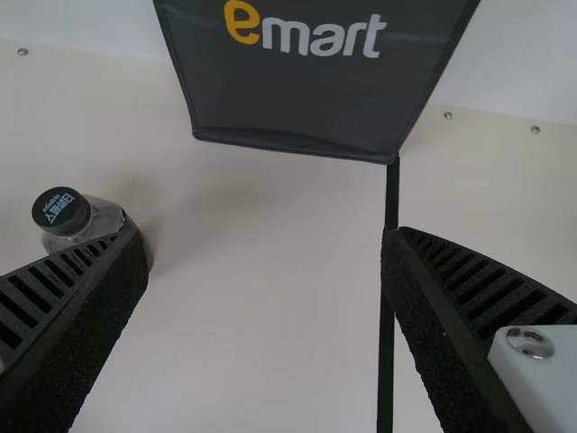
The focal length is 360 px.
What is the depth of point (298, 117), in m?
0.441
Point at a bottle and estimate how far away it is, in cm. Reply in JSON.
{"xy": [73, 218], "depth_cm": 28.6}
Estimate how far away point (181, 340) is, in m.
0.402
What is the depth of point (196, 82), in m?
0.419
